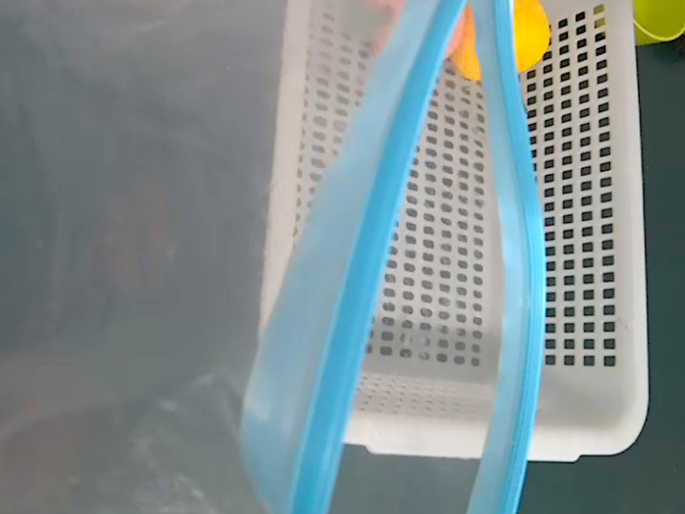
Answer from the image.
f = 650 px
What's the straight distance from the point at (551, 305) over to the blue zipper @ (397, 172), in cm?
Approximately 41.0 centimeters
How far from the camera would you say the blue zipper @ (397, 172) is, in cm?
Approximately 8.8 centimeters
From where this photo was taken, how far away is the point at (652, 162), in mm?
Approximately 626 millimeters
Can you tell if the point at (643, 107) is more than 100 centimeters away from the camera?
No
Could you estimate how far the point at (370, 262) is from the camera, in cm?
Approximately 8.7 centimeters
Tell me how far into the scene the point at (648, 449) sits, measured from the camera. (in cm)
Approximately 56.9 centimeters
